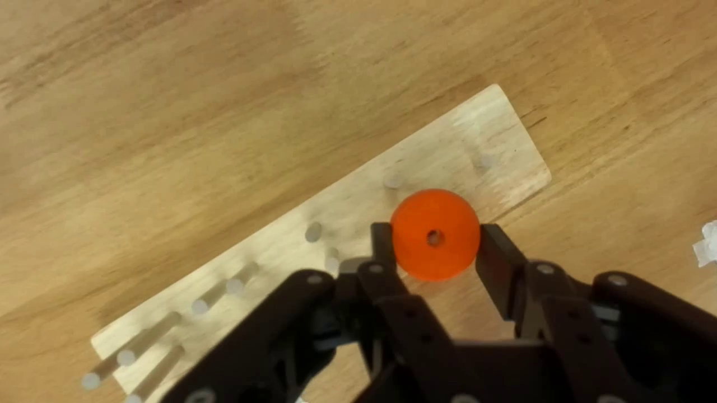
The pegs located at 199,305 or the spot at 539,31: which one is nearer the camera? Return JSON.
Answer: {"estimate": "pegs located at 199,305"}
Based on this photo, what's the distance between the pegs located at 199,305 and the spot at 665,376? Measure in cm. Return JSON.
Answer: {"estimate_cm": 15.6}
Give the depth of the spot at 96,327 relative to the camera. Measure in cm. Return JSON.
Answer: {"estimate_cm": 18.9}
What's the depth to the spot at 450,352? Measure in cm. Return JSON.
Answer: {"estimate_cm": 8.3}
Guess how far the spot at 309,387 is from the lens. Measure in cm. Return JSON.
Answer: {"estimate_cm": 20.0}
